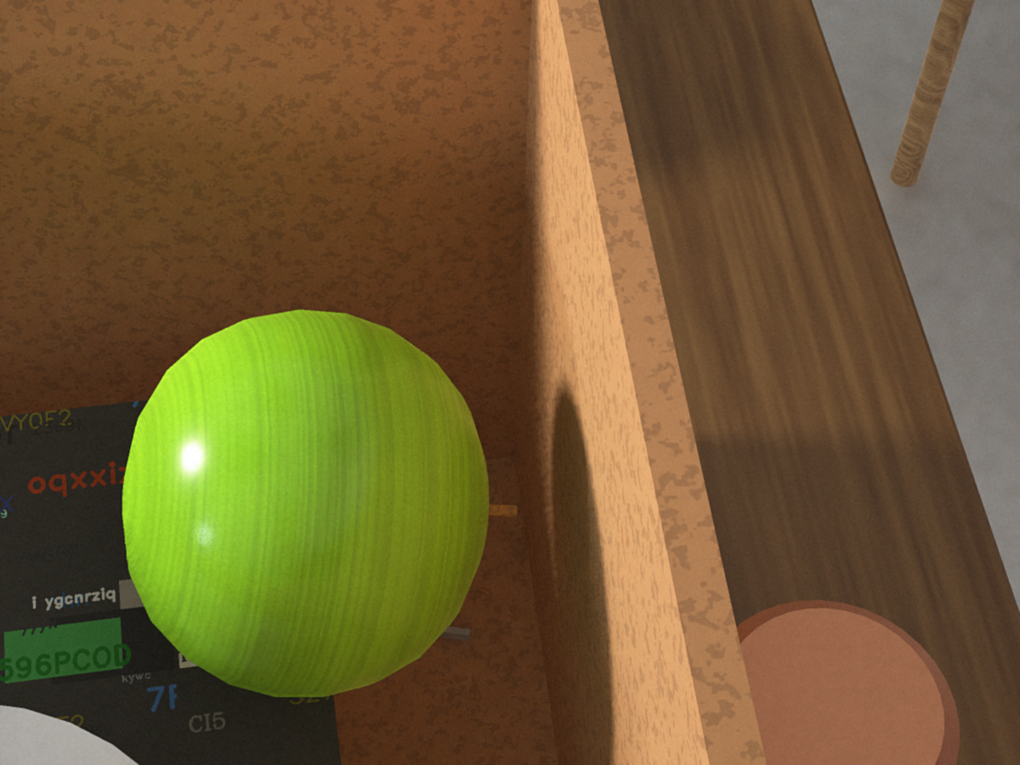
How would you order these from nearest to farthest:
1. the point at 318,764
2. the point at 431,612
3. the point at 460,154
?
1. the point at 431,612
2. the point at 318,764
3. the point at 460,154

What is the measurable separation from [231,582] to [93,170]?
12.5cm

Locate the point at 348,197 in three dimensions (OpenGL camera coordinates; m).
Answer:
(-0.041, 0.046, -0.419)

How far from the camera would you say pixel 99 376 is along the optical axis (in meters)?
0.466

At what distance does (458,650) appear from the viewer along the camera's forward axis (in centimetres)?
48.7

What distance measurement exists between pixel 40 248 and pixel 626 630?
0.195 metres

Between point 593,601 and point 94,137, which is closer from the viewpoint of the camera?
point 593,601

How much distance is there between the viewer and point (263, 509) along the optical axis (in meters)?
0.322

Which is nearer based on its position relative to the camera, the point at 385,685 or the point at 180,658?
the point at 180,658

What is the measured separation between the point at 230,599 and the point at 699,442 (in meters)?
0.239

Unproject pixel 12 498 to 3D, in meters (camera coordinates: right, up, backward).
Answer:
(-0.120, -0.028, -0.404)

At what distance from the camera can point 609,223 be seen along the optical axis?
298 mm

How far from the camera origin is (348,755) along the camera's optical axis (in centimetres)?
46.8

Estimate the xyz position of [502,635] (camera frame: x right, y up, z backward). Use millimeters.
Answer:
(-2, -74, -491)

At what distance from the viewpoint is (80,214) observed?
412 millimetres

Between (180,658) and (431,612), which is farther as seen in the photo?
(180,658)

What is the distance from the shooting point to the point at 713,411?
54.2cm

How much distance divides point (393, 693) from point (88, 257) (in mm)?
152

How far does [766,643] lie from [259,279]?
172 mm

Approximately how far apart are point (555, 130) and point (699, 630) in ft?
0.446

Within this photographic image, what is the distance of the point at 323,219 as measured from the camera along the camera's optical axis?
424mm

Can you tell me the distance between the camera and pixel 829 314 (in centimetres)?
56.6

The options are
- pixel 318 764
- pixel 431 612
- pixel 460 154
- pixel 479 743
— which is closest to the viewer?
pixel 431 612
